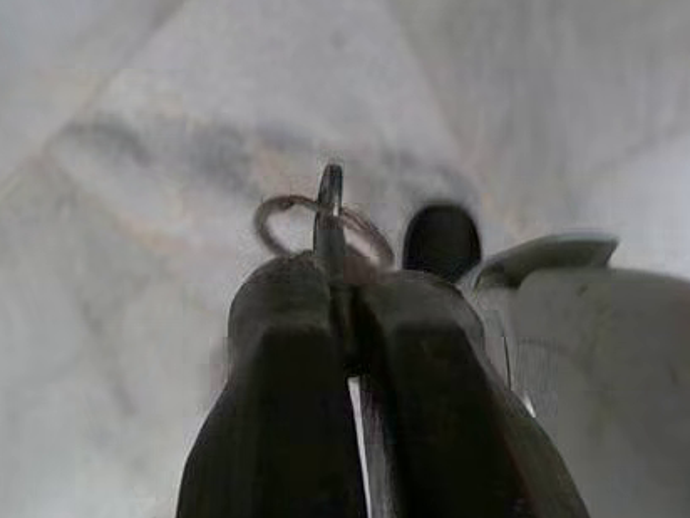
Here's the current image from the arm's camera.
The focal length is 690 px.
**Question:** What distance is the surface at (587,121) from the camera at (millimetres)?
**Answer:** Approximately 619 mm.

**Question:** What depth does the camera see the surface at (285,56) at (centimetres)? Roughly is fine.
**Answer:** 62 cm.

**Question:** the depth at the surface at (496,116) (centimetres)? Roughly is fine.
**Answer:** About 62 cm from the camera.

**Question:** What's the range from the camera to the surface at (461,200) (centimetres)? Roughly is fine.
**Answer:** It's roughly 62 cm from the lens.

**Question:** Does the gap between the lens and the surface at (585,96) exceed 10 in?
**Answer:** Yes.

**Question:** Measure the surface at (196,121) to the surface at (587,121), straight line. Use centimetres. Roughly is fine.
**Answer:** Looks like 35 cm.

